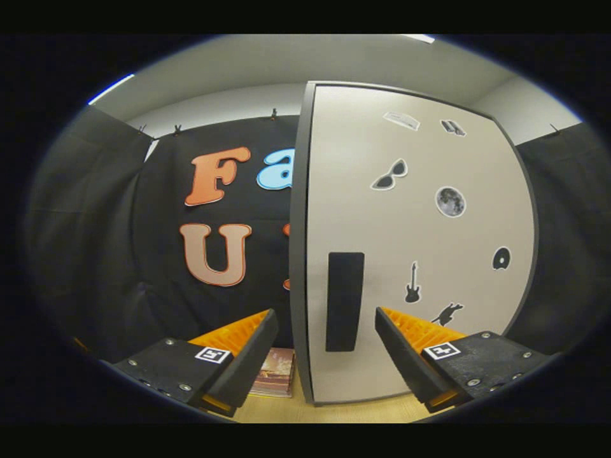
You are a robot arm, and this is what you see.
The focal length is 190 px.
Input: depth from camera for the handle
Use metres. Roughly is fine.
Output: 0.20 m
Input: I need the width of the handle. Use metres. Roughly is fine.
Output: 0.04 m
Input: camera to the door distance pls
Use metres. Roughly is fine.
Output: 0.21 m
Input: Distance from the handle at (344, 300) to the door at (416, 242) (metres)? Roughly is fine.
Output: 0.11 m
